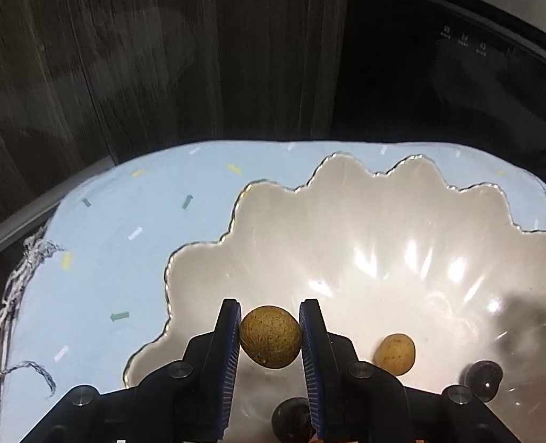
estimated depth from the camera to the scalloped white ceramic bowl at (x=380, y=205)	21.8 centimeters
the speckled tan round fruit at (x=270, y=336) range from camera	10.3 centimeters
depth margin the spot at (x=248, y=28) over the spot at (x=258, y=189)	21.3 centimeters
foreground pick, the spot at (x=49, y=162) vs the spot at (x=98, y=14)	the spot at (x=98, y=14)
